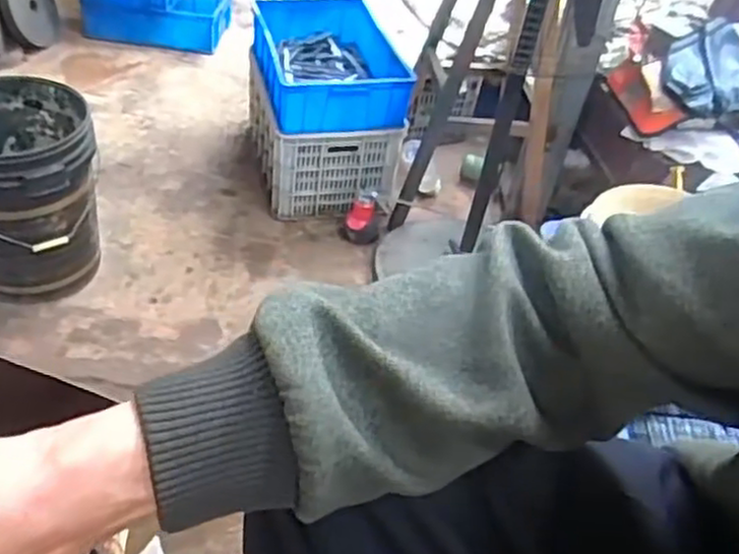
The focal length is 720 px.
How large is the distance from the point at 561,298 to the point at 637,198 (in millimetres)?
488

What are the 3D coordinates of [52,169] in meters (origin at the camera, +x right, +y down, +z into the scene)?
(-0.683, -0.232, 1.493)

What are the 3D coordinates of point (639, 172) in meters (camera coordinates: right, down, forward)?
(0.657, -0.256, 1.830)

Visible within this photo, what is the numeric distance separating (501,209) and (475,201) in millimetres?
90

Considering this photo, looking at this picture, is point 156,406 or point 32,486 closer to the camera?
point 32,486

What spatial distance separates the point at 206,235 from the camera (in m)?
2.02

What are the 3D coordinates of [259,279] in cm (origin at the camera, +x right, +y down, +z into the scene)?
(-29.3, 0.6, 188.7)

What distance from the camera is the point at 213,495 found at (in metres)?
0.29

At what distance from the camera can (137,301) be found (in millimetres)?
1793

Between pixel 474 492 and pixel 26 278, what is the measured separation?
5.067ft

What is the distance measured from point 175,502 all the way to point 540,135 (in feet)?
6.11

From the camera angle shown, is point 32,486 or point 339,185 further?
point 339,185

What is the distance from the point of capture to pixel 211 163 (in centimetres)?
231.1

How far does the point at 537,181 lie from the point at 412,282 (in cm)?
189.7

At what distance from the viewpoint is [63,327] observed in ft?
5.51

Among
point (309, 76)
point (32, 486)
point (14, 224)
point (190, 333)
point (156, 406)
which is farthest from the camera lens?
point (309, 76)

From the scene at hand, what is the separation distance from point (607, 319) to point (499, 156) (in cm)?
179.9

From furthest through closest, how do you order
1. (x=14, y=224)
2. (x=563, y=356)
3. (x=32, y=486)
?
1. (x=14, y=224)
2. (x=563, y=356)
3. (x=32, y=486)

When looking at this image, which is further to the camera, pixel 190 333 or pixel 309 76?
pixel 309 76

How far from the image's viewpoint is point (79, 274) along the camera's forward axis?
5.718 ft

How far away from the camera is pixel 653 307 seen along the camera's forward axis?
0.29 meters

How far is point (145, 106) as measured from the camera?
2516mm

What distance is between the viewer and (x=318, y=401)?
0.28 meters
